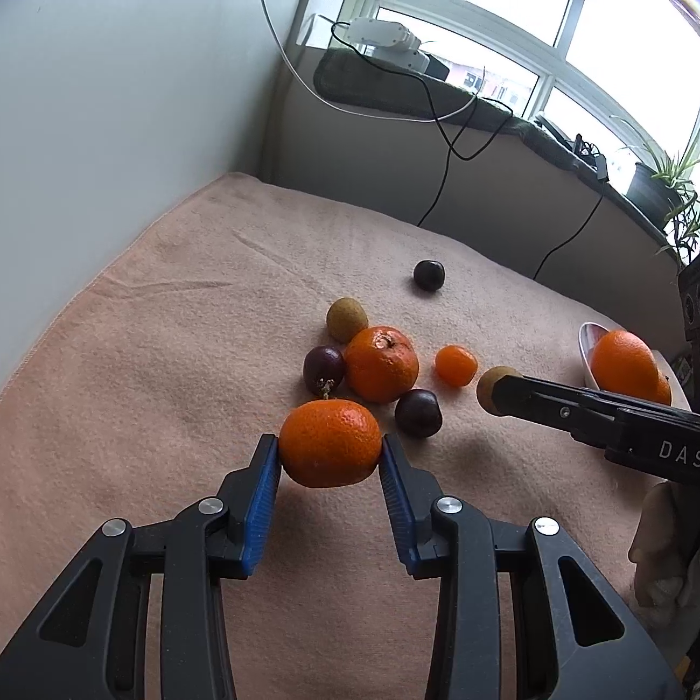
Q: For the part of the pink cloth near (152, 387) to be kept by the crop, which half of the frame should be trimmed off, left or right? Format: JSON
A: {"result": "right"}
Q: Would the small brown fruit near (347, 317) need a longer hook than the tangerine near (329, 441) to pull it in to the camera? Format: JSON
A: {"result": "yes"}
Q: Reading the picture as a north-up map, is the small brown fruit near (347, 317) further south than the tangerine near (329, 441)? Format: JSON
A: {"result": "no"}
